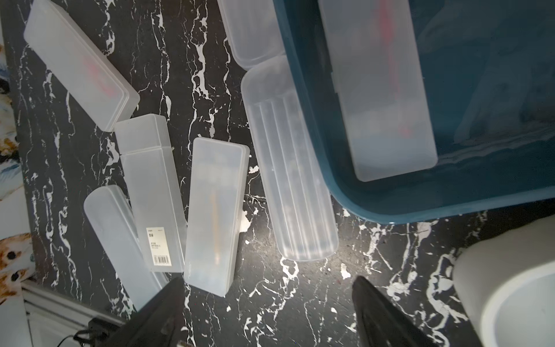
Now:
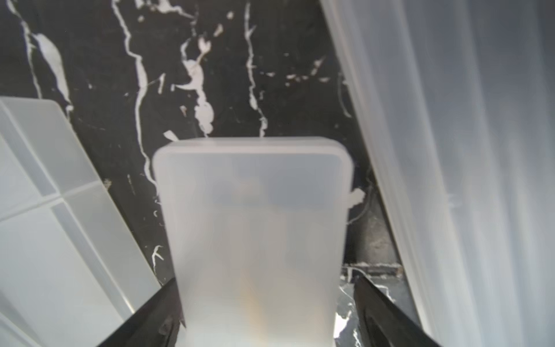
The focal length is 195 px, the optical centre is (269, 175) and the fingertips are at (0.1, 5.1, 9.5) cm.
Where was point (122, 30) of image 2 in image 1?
[193, 100]
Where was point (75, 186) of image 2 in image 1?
[165, 145]
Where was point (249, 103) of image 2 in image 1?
[226, 130]
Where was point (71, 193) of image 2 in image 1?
[164, 147]
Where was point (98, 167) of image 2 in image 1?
[171, 142]
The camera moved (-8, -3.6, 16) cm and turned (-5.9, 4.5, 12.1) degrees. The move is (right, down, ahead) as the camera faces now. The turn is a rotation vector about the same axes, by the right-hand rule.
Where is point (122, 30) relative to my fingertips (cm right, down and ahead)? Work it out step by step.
Same point in image 1: (193, 100)
Lens distortion: small, but non-square pixels can throw off triangulation
Estimated depth ≈ 8.3 cm
Right of the camera ≈ -6.2 cm
Down from the camera ≈ -5.8 cm
From the fingertips = (right, down, depth) - fingertips = (-6.2, -5.8, 8.3) - (0.1, 5.1, 9.5) = (-6.3, -10.9, -1.2) cm
Between the fingers? no
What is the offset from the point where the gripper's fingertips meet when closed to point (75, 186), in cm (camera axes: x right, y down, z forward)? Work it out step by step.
Same point in image 1: (165, 145)
Lens distortion: small
Without the rotation = (165, 145) rotated by (5.9, -4.5, -12.1) degrees = (136, 148)
Parallax in x = 136 - 75 = 61 px
Pixels from centre = 136 - 269 = -133 px
Depth = (focal length · move right - pixels from centre · move ahead) / parallax = (195 · (-8) - (-133) · 16) / 61 = (-1560 - (-2128)) / 61 = 568 / 61 = 9.3 cm
Right of the camera = (x - centre x) · depth / focal length = (75 - 269) · 9.3 / 195 = -9.3 cm
Down from the camera = (y - centre y) · depth / focal length = (186 - 175) · 9.3 / 195 = 0.5 cm
From the fingertips = (right, down, depth) - fingertips = (-9.3, 0.5, 9.3) - (0.1, 5.1, 9.5) = (-9.4, -4.6, -0.2) cm
Between the fingers? no
